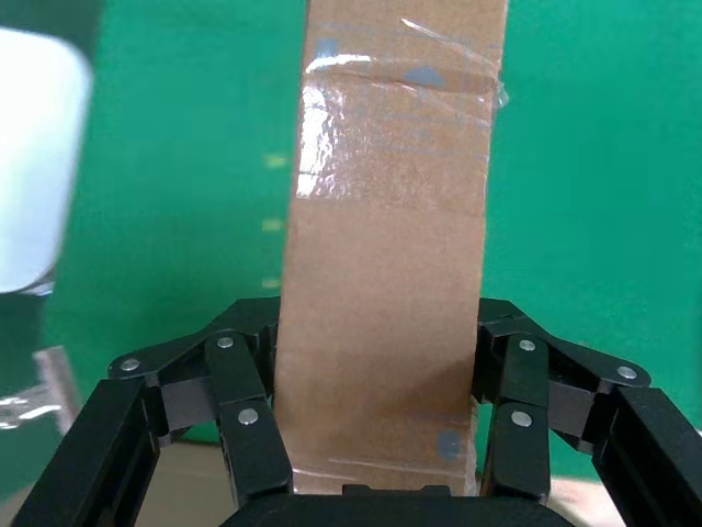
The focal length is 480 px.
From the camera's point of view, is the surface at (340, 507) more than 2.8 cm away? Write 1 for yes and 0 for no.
1
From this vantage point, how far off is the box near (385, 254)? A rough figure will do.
Approximately 12 cm
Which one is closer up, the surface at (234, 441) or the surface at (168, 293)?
The surface at (234, 441)
